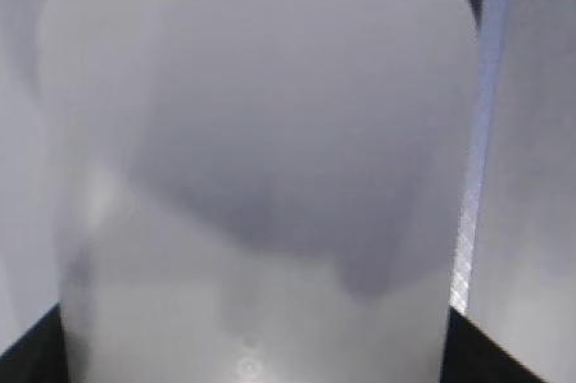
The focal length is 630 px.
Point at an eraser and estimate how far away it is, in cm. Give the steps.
Pixel: (253, 177)
Edge pixels: (58, 235), (456, 235)
Size in pixels = 456 - 58 = 398 px
Real size ≈ 6.3 cm
Distance = focal length · real size / size in pixels = 630 · 6.3 / 398 = 10.0 cm
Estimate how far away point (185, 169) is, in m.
0.10
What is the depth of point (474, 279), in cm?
15.5
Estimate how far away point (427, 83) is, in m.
0.09
